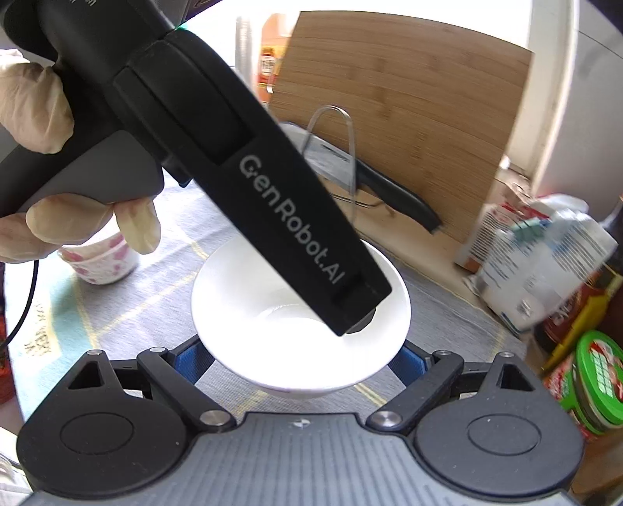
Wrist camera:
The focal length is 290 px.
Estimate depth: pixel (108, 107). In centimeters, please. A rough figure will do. 7
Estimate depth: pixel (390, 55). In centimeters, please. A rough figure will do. 28
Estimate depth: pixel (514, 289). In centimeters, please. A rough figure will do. 24
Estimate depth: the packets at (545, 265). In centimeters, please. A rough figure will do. 21
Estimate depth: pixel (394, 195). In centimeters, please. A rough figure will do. 30
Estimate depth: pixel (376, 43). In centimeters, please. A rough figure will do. 28
